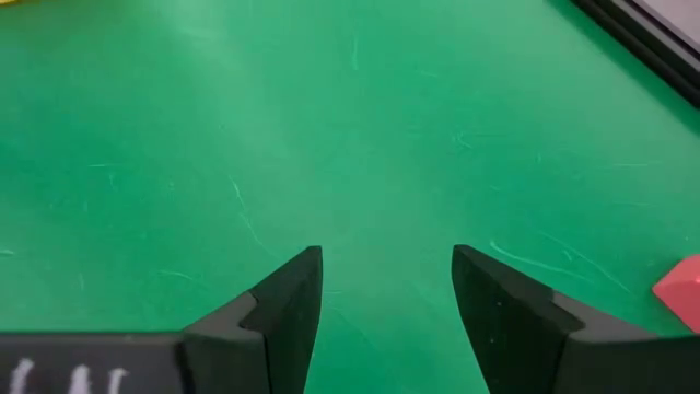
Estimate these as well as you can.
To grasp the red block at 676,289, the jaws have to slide right.
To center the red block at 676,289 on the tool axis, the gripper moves 15.7 cm to the right and 5.1 cm down.
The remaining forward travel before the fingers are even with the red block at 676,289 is 5.8 cm.
